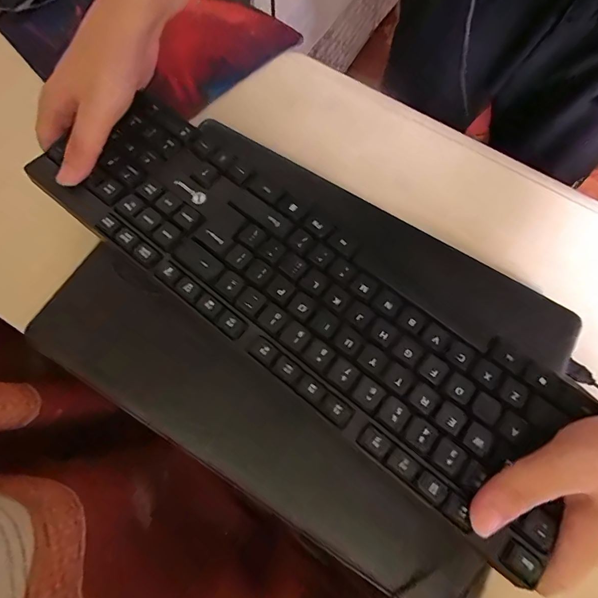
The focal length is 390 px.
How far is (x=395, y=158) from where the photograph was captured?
41.8 cm

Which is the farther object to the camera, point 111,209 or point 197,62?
point 197,62

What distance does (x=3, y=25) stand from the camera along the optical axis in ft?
1.387

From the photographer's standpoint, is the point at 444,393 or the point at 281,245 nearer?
the point at 444,393

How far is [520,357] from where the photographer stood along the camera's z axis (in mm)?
254

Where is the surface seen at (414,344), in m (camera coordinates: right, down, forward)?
(0.075, 0.028, 0.255)

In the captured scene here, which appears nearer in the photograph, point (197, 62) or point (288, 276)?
point (288, 276)

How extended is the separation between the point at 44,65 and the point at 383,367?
51.1cm

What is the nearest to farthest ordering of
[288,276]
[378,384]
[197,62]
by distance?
[378,384], [288,276], [197,62]

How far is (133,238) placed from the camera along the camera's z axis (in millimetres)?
277

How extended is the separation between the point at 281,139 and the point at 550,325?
12.10 inches

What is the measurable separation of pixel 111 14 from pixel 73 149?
0.308 feet

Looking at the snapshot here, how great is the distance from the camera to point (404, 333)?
25.8 cm

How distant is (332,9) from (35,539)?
110.0 cm

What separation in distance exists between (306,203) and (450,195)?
0.198 metres

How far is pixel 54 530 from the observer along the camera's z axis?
1.203 ft

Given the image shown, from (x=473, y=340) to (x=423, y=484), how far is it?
0.317ft

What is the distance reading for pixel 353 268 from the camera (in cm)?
27.6

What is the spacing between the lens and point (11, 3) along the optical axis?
41.7 centimetres

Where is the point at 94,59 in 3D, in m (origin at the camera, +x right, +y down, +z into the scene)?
(-0.137, -0.162, 0.261)

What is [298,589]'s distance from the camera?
592mm

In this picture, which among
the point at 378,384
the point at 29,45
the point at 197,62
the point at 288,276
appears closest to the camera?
the point at 378,384

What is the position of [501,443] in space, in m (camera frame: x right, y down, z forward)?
(0.120, 0.085, 0.235)
